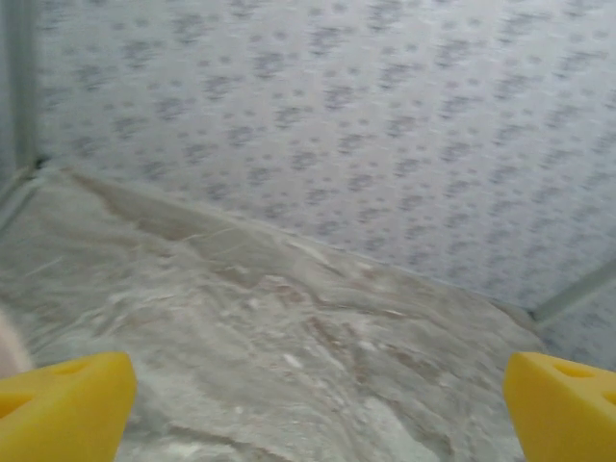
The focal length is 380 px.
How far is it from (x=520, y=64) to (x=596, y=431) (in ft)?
2.026

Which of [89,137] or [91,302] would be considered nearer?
[91,302]

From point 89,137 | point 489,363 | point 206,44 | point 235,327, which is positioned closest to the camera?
point 206,44

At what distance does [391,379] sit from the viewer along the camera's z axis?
64.7cm

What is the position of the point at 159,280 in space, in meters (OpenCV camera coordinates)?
(-0.234, 0.075, 0.574)

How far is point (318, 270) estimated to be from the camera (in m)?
0.739

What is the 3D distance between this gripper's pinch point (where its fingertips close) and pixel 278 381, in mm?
500

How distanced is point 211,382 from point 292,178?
14.43 inches

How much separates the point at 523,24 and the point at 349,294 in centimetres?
51.1

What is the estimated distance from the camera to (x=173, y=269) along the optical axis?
598 millimetres

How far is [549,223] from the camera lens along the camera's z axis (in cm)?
79.0

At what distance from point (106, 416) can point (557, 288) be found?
1104 mm

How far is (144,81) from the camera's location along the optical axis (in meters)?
0.558

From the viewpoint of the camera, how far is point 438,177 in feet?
2.289

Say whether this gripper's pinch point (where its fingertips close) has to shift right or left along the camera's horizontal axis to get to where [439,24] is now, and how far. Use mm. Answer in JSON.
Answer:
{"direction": "right", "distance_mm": 171}

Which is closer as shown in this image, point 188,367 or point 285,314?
point 188,367

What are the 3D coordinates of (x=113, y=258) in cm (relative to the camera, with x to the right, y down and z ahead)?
(-30.0, 4.0, 56.5)

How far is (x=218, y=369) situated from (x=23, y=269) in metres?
0.291

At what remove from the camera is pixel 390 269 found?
0.842 meters

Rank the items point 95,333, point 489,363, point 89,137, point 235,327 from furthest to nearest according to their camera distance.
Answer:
point 489,363
point 89,137
point 235,327
point 95,333

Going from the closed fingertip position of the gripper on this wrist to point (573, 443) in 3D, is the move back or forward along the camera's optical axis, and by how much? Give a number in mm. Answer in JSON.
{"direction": "back", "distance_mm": 23}

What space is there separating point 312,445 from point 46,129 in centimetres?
64.0

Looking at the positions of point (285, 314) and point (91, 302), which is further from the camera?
point (285, 314)

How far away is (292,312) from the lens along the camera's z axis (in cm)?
64.6

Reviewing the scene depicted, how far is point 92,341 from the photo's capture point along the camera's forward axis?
47.8 centimetres

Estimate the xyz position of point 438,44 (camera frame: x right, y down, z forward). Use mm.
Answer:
(178, -264, 530)

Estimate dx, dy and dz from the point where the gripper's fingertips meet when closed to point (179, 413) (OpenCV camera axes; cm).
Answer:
(-16.8, 19.2, 37.6)
